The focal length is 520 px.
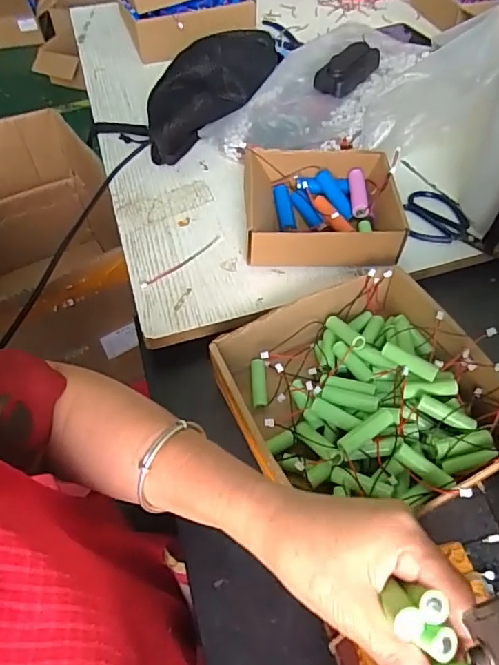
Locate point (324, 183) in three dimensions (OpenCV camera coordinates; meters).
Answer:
(0.089, -0.180, 0.601)

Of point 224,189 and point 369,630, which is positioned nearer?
point 369,630

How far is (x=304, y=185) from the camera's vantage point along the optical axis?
58.7cm

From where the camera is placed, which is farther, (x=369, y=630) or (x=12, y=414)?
(x=12, y=414)

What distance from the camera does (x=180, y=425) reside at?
13.61 inches

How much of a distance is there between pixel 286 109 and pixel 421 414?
1.421ft

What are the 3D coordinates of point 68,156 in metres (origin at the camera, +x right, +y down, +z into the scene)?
(-0.314, -0.310, 0.881)

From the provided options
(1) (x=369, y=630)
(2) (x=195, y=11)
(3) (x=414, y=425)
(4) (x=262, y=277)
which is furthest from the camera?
(2) (x=195, y=11)

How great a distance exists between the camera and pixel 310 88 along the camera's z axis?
26.66 inches

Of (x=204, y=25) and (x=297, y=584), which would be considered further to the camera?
(x=204, y=25)

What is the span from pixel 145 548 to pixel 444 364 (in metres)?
0.30

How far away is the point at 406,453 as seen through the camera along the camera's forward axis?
409mm

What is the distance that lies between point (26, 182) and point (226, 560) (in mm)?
749

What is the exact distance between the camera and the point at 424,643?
25.0 cm

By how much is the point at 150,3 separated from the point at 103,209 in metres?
0.37

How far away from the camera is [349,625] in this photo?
0.851 feet

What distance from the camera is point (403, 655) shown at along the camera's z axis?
0.842 ft

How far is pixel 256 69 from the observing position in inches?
25.16

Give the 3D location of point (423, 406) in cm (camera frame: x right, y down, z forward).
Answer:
(14.5, 6.0, 43.5)

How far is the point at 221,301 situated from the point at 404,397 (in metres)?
0.20

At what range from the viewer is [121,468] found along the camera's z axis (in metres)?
0.34

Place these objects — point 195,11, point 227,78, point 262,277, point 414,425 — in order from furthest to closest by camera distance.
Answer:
point 195,11 > point 227,78 > point 262,277 > point 414,425

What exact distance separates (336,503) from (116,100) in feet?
2.35
